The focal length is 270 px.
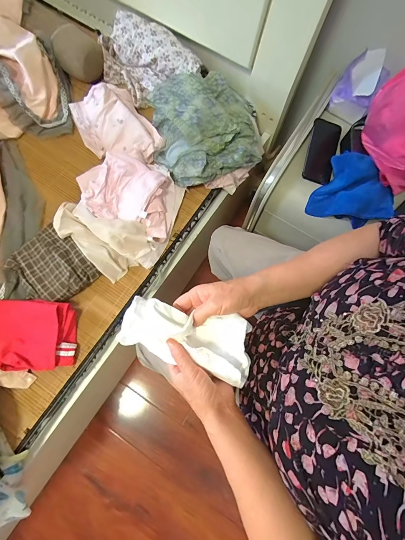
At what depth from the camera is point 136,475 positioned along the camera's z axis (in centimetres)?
87.9

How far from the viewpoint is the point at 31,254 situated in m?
0.615

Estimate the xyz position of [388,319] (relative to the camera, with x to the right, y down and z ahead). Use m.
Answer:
(0.170, 0.046, 0.247)

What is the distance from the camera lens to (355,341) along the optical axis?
0.262m

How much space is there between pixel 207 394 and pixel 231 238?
0.366 m

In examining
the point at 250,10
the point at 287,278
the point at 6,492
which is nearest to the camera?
the point at 287,278

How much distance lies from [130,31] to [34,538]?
1484 mm

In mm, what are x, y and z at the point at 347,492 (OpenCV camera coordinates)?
(110, 169, 199)

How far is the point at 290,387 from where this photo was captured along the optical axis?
0.934ft

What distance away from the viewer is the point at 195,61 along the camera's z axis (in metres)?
0.738

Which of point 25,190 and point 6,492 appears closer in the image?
point 6,492

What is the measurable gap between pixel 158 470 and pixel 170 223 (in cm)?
82.6

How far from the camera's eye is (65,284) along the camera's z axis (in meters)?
0.616

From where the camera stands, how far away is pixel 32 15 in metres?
0.751

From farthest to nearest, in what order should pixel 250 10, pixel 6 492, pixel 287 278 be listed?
pixel 250 10 → pixel 6 492 → pixel 287 278

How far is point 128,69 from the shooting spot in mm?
791

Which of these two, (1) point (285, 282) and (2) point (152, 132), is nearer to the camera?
(1) point (285, 282)

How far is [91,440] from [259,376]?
0.778m

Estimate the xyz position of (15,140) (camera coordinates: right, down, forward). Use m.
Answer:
(-0.502, -0.345, 0.740)

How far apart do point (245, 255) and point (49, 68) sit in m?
0.727

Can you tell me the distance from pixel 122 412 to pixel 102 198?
726 millimetres

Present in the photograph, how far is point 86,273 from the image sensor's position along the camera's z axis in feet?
2.082

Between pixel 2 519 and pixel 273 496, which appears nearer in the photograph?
pixel 273 496
